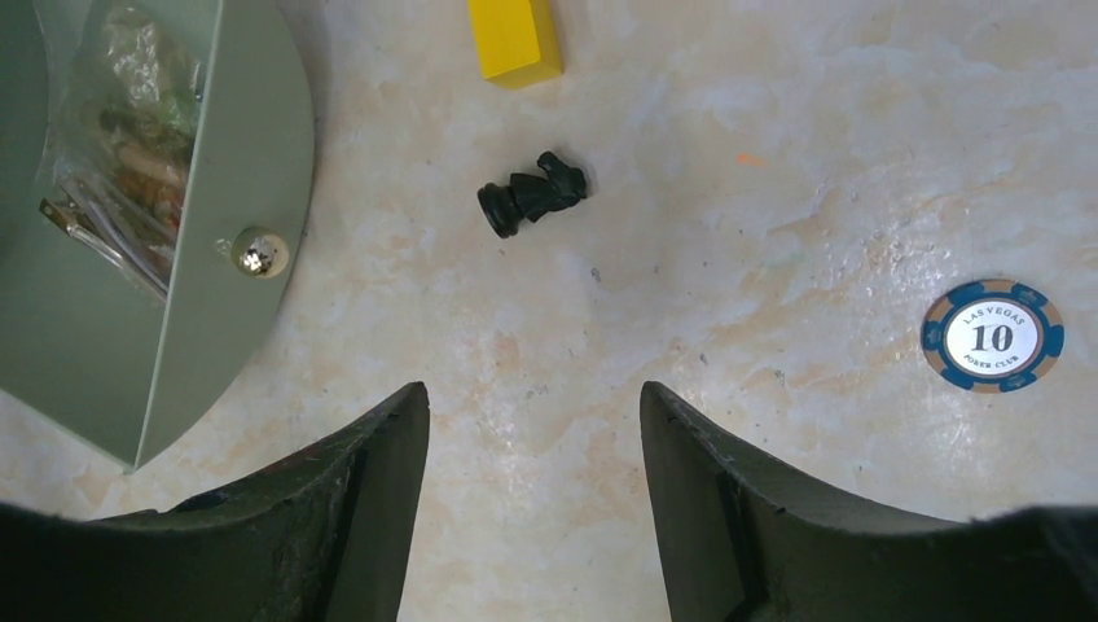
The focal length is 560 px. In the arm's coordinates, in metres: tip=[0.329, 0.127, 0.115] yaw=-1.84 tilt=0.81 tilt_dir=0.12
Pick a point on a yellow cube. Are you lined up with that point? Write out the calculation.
Yellow cube: pixel (527, 46)
Where the gripper would land, going straight down: (623, 334)
Error right in the picture ≈ -0.032 m
Error up in the picture ≈ 0.111 m
Picture right, in the arm's axes = (cos(yaw), sin(yaw)) = (cos(-1.84), sin(-1.84)) = (-0.266, -0.964)
Picture up, in the arm's axes = (-sin(yaw), cos(yaw)) = (0.964, -0.266)
Move = error right · picture right + error up · picture up = -0.032 · (-0.266, -0.964) + 0.111 · (0.964, -0.266) = (0.116, 0.001) m
Goal = tip + move = (0.329, 0.127) + (0.116, 0.001) = (0.445, 0.128) m
Distance to move = √(0.116² + 0.001²) = 0.116 m
Lined up (within 0.02 m)? 0.116 ≥ 0.02, so no
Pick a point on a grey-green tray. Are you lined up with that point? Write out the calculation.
Grey-green tray: pixel (119, 362)
Where the gripper would land, going straight down: (623, 334)
Error right in the picture ≈ -0.243 m
Error up in the picture ≈ -0.022 m
Picture right, in the arm's axes = (cos(yaw), sin(yaw)) = (cos(-1.84), sin(-1.84)) = (-0.266, -0.964)
Picture up, in the arm's axes = (-sin(yaw), cos(yaw)) = (0.964, -0.266)
Move = error right · picture right + error up · picture up = -0.243 · (-0.266, -0.964) + (-0.022) · (0.964, -0.266) = (0.043, 0.240) m
Goal = tip + move = (0.329, 0.127) + (0.043, 0.240) = (0.372, 0.367) m
Distance to move = √(0.043² + 0.240²) = 0.244 m
Lined up (within 0.02 m)? 0.244 ≥ 0.02, so no
